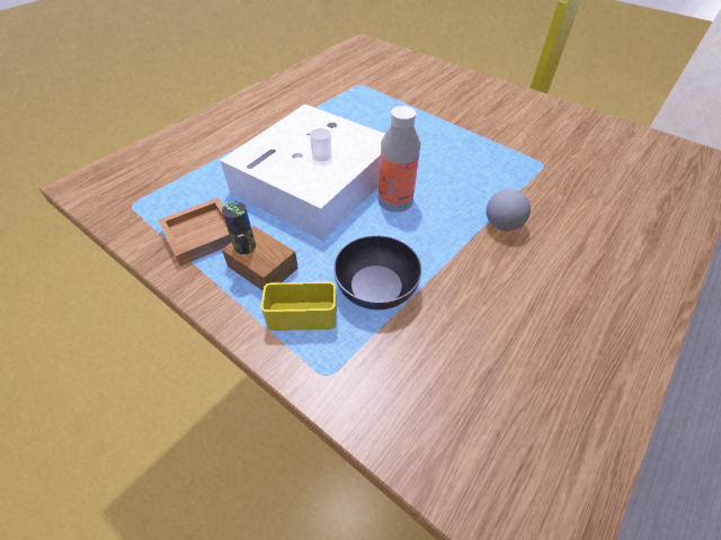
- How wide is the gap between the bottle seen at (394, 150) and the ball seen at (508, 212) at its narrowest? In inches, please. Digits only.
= 4
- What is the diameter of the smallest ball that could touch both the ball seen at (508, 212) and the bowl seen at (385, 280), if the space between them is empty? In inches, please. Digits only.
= 5
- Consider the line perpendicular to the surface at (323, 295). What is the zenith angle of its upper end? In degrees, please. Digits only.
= 90
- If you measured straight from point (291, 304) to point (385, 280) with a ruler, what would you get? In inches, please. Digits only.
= 5
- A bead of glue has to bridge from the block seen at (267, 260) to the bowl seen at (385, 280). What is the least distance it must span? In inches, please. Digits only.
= 2
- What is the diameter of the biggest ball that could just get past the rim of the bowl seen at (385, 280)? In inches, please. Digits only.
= 4
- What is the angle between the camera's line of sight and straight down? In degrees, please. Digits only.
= 40
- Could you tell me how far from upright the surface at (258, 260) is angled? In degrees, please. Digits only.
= 90
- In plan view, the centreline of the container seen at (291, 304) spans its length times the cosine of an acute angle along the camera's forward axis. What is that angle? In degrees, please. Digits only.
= 88
